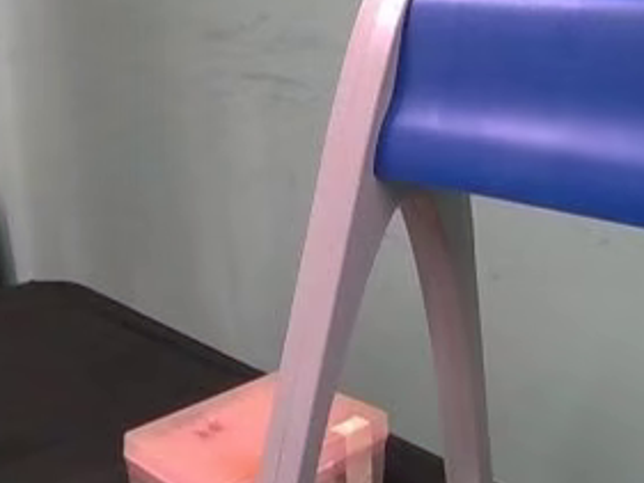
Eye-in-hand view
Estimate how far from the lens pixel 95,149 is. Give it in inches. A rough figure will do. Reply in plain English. Estimated at 52 inches.
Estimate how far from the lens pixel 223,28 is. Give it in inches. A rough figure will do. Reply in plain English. Estimated at 41 inches.
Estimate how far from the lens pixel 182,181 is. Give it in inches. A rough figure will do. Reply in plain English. Estimated at 46 inches.
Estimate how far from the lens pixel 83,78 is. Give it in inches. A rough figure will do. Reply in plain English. Estimated at 52 inches.
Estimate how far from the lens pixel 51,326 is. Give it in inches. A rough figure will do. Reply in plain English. Estimated at 29 inches.
